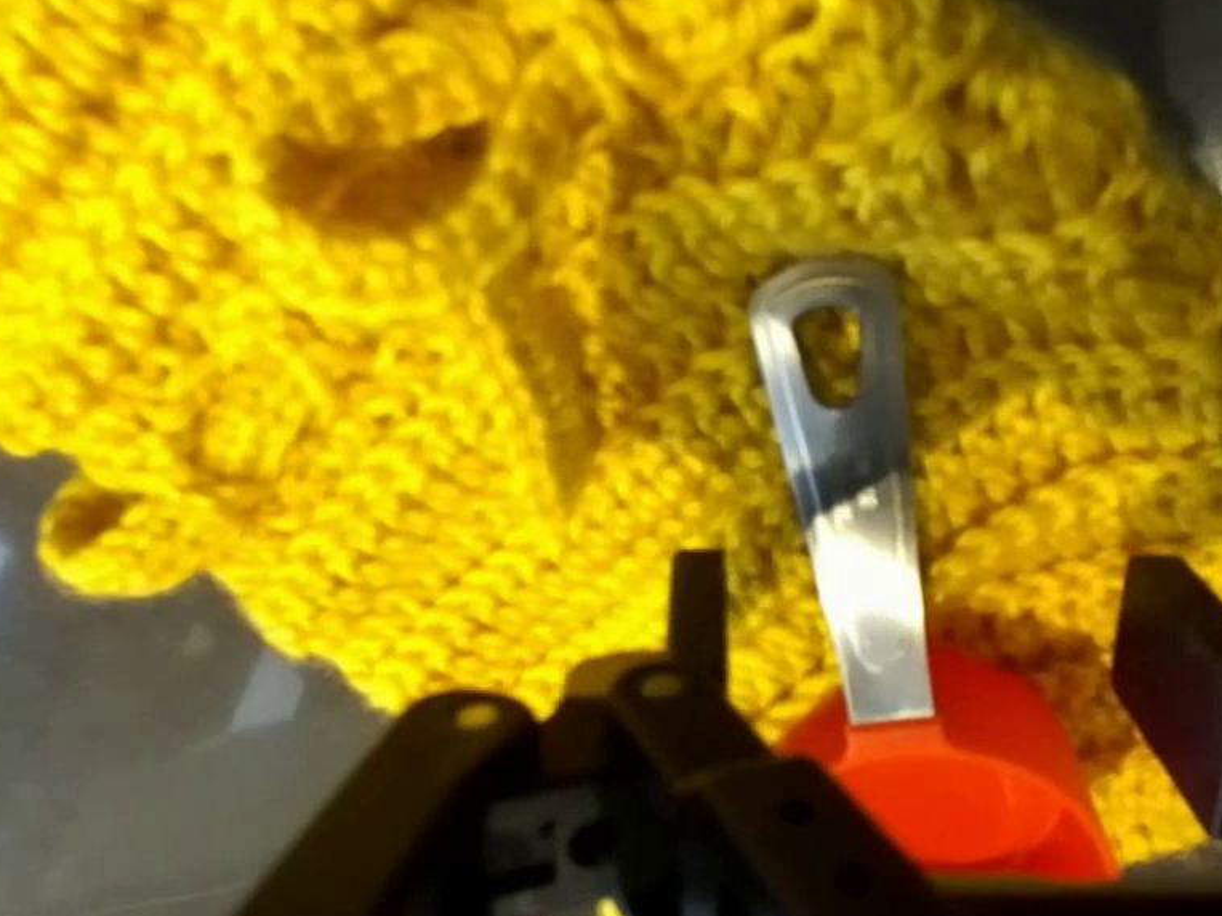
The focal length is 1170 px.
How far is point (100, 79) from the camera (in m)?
0.14
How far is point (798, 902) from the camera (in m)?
0.09
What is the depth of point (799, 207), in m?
0.14
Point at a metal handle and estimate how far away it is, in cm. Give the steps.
Pixel: (843, 442)
Edges: (794, 498), (914, 484)
Size in the image = √((914 − 794)² + (498 − 484)²) = 121 px
Actual size ≈ 1.7 cm
Distance from the camera = focal length × actual size ÷ size in the image = 1170 × 1.7 ÷ 121 = 16.4 cm
